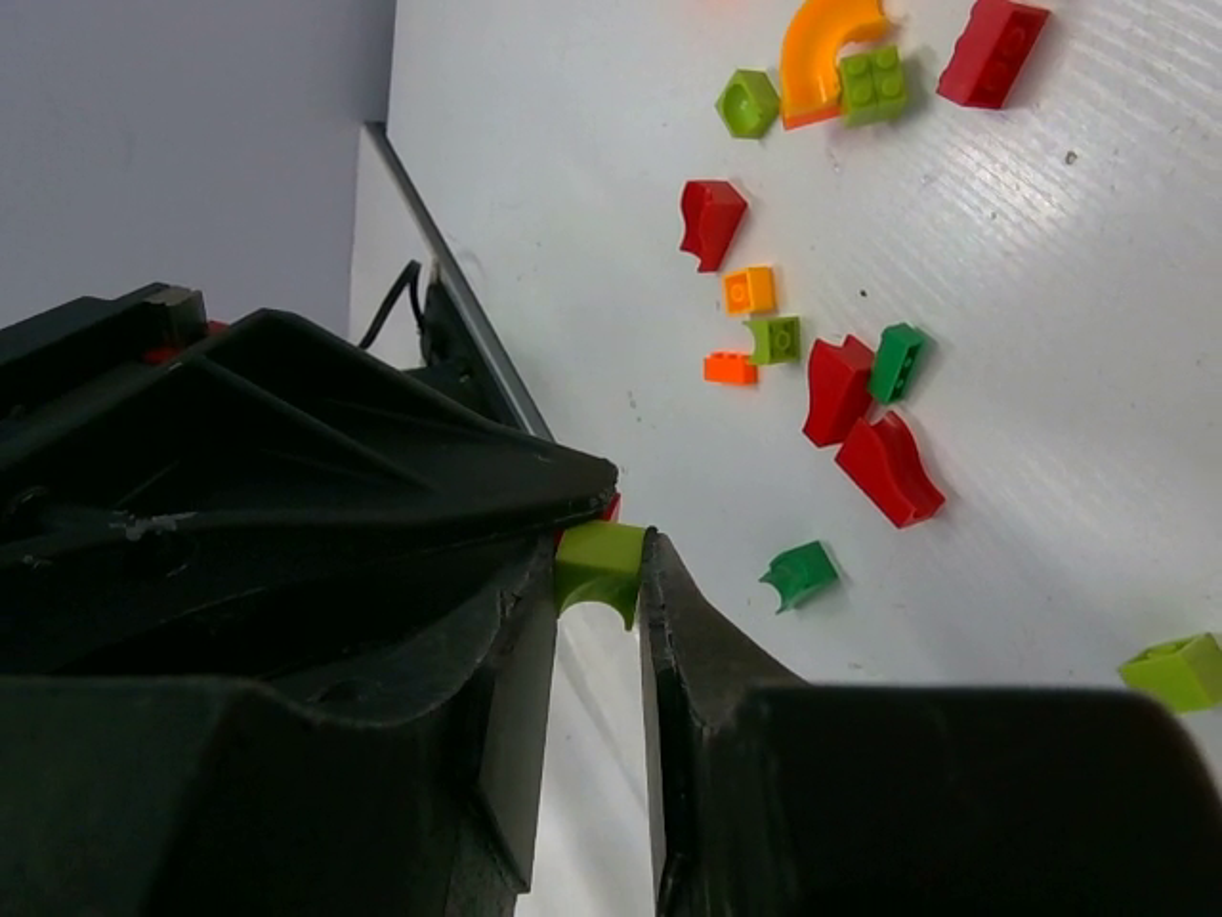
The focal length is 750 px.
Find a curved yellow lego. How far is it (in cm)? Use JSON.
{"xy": [825, 27], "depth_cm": 21.5}
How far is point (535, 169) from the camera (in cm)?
41.6
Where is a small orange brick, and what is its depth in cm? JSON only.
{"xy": [749, 287], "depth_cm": 27.2}
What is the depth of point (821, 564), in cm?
27.5
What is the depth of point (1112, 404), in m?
0.184
